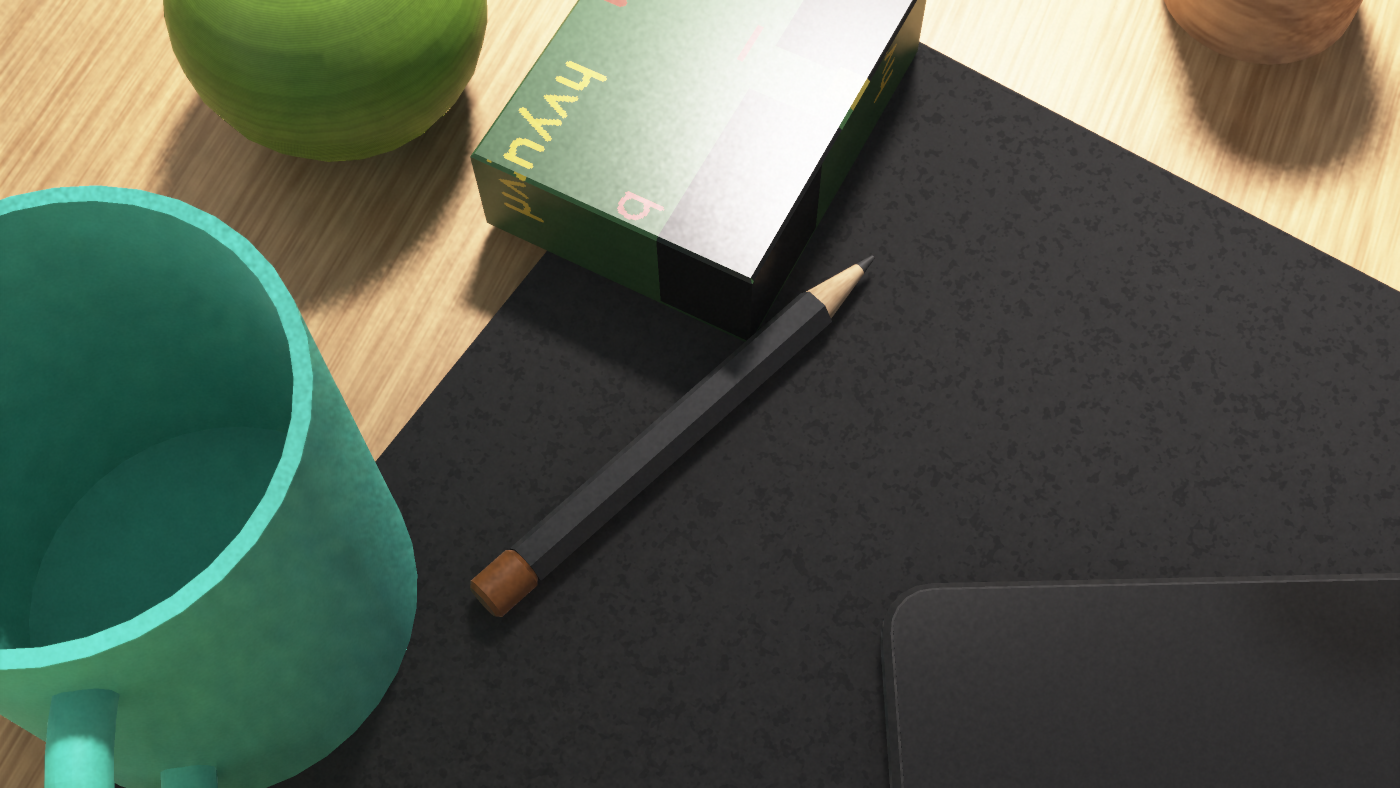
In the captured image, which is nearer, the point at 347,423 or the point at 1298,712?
the point at 347,423

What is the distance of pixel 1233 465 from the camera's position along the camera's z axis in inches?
13.75

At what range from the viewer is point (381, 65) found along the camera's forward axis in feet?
1.12

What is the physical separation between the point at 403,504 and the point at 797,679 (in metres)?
0.09

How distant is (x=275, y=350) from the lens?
0.30 m

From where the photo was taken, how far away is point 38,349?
11.88 inches

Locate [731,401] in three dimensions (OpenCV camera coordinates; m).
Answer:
(0.007, 0.002, 0.350)

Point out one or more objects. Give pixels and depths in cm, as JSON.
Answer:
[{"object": "pencil", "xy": [660, 444], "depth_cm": 34.3}]

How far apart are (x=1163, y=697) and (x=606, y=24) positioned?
0.610 ft

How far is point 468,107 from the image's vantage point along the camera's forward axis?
15.50 inches

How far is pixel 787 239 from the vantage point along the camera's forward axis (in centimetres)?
35.0

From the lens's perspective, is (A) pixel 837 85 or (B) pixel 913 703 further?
(A) pixel 837 85

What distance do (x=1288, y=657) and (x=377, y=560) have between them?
0.586 feet

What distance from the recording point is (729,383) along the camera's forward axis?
1.144 feet

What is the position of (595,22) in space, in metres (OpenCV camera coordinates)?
(-0.023, -0.083, 0.365)

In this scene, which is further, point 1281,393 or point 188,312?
point 1281,393

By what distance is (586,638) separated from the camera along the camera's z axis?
33.5 centimetres
